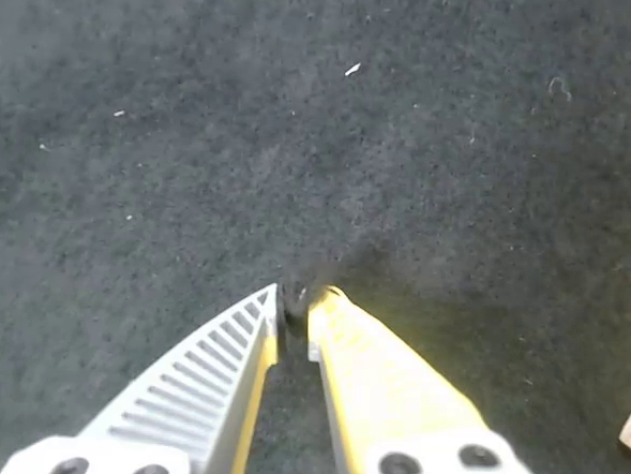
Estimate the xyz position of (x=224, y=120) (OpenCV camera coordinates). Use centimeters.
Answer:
(-2.7, -3.5, 14.4)

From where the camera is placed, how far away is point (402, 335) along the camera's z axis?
14.4 centimetres

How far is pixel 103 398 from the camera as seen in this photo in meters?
0.145

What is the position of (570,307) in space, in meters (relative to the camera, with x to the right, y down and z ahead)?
(0.074, 0.020, 0.144)

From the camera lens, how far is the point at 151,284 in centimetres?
14.4

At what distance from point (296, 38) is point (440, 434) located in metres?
0.114

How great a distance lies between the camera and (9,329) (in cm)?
14.5

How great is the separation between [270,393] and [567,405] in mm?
86

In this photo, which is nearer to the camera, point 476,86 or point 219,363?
point 219,363

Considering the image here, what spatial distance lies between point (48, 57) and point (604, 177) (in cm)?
16.8

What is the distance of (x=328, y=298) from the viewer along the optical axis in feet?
0.424

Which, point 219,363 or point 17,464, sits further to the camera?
point 219,363

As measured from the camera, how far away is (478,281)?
144 mm

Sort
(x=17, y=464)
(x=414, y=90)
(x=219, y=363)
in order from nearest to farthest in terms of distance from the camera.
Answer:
(x=17, y=464) < (x=219, y=363) < (x=414, y=90)

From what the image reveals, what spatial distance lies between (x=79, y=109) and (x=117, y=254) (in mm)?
45

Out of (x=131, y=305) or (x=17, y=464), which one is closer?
(x=17, y=464)

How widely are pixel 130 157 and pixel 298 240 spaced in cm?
5.6

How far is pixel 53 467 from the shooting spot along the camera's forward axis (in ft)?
0.230

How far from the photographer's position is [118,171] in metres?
0.144

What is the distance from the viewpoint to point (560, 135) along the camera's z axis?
0.143 meters

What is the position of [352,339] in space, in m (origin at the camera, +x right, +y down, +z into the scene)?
(0.008, 0.023, 0.109)

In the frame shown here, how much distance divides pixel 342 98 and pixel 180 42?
5.1cm

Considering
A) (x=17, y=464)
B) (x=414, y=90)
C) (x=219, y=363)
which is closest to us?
(x=17, y=464)
